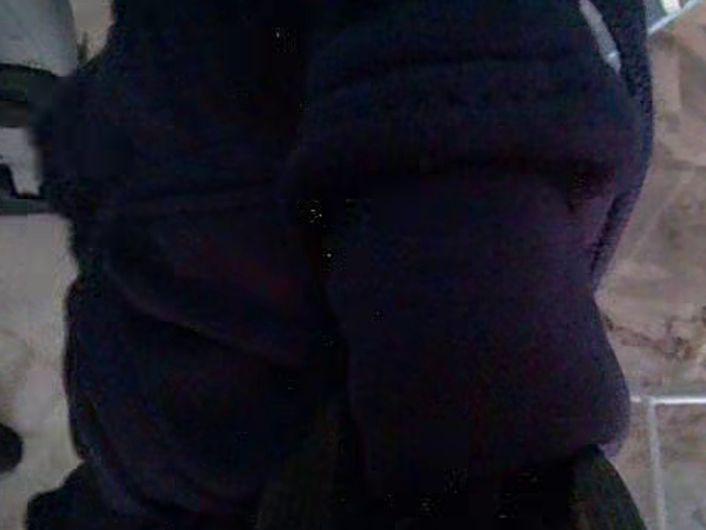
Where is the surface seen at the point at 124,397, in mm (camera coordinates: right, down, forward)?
(-38, 22, 103)

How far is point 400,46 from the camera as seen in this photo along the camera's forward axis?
6.7 cm

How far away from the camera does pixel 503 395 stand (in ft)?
0.196

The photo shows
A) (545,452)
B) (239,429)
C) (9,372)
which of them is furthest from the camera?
(9,372)

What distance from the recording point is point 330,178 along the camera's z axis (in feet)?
0.229

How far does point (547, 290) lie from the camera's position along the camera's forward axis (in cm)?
6.3

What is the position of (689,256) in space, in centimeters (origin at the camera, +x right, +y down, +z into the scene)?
(63.2, -1.6, 115.3)

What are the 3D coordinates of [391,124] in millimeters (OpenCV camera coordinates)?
(4, -14, 65)

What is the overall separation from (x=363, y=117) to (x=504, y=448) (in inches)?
1.44

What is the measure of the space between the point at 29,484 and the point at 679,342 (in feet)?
3.365

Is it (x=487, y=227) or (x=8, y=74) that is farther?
(x=8, y=74)

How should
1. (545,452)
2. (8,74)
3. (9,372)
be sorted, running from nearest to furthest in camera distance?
(545,452) < (8,74) < (9,372)

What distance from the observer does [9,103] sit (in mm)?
471

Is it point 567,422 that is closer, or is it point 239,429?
point 567,422

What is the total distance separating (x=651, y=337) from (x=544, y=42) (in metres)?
1.133

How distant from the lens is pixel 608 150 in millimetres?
61

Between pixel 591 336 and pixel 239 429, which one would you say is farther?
pixel 239 429

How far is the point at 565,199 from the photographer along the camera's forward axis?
0.209 feet

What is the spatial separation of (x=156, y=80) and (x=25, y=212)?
0.712m

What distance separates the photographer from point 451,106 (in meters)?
0.064

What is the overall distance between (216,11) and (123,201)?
3.6 cm

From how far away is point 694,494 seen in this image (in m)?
1.011
